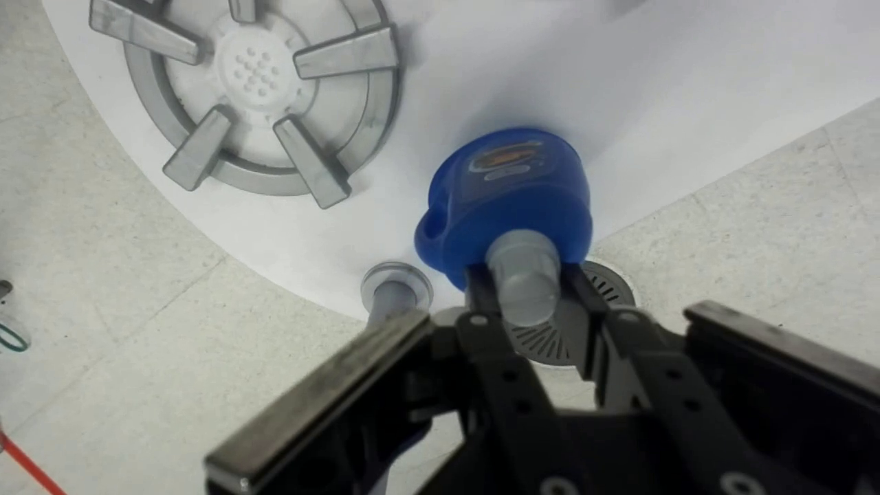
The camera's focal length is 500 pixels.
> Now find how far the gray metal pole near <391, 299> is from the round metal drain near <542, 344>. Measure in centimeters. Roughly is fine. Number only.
64
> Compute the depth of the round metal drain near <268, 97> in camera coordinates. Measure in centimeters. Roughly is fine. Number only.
24
